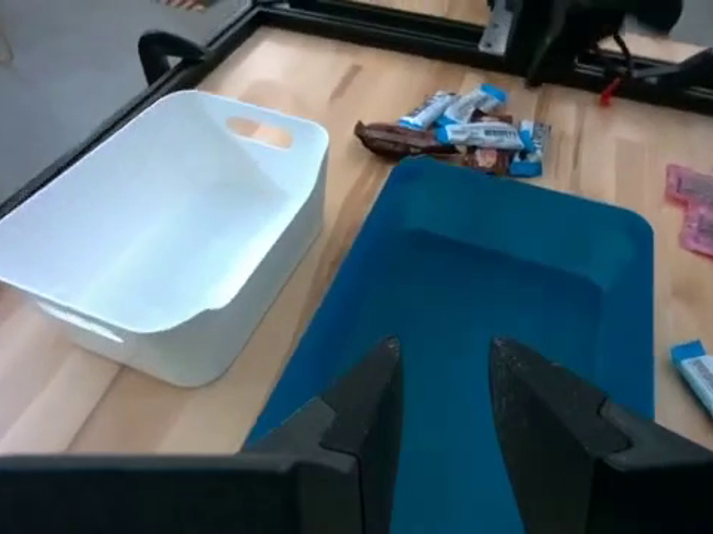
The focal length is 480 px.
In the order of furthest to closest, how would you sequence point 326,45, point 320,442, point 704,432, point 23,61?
point 23,61 → point 326,45 → point 704,432 → point 320,442

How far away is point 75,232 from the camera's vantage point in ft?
1.094

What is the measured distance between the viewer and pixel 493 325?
0.337 metres

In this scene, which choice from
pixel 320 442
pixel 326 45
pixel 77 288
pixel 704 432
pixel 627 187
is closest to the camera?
pixel 320 442

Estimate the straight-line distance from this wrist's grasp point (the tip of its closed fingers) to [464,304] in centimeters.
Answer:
24.7

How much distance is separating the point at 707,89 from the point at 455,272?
409mm

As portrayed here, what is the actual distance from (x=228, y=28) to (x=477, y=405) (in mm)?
522

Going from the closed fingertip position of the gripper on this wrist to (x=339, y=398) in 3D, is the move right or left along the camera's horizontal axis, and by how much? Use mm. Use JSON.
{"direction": "left", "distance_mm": 23}

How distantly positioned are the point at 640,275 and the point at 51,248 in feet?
1.233

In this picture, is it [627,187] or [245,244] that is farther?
[627,187]

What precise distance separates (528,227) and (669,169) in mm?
215

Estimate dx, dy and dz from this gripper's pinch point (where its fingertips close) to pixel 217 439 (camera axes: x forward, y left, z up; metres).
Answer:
(0.185, 0.102, -0.083)

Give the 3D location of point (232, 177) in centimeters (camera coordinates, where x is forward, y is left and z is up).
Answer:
(41.7, 10.3, 7.5)

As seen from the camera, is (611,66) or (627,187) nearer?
(627,187)

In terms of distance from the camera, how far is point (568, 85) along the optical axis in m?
0.544

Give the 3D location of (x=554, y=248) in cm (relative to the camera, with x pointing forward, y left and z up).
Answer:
(35.5, -15.2, 1.4)

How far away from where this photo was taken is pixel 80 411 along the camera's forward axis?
0.305 metres

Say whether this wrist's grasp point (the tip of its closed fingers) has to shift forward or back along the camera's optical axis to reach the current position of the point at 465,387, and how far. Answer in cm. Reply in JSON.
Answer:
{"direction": "forward", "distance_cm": 20.0}

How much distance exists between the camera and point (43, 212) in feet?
1.020

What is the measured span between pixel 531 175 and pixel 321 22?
0.342 m

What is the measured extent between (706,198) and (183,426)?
474 millimetres

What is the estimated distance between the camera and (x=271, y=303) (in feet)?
1.149

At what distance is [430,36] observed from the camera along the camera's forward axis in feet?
1.919

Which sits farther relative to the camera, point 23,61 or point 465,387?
point 23,61

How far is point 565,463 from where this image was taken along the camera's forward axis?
0.211ft

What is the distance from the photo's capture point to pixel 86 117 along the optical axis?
1996mm

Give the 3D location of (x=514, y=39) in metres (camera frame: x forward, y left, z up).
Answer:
(0.404, -0.137, 0.197)
